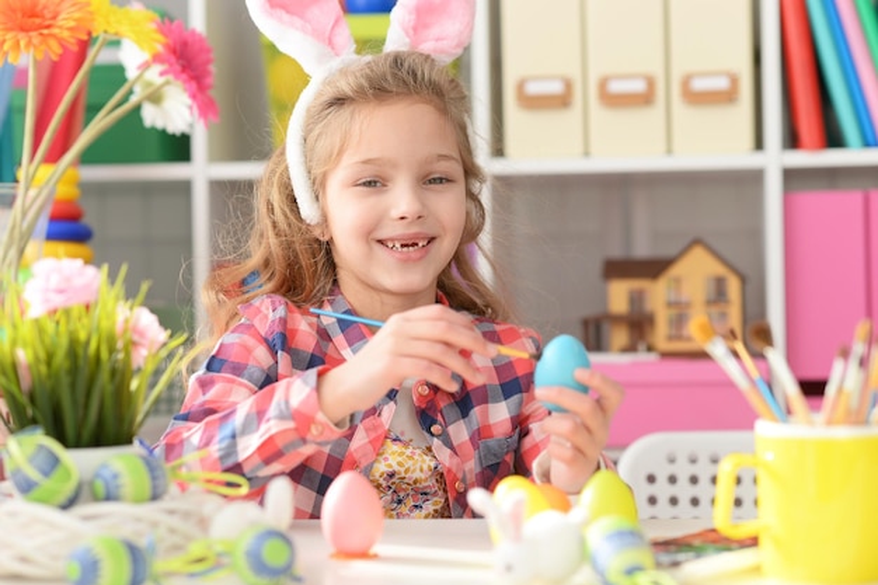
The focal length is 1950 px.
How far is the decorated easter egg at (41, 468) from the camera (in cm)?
124.8
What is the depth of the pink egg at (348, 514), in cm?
133.3
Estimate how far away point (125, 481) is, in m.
1.267
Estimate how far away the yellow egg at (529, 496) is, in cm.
130.3
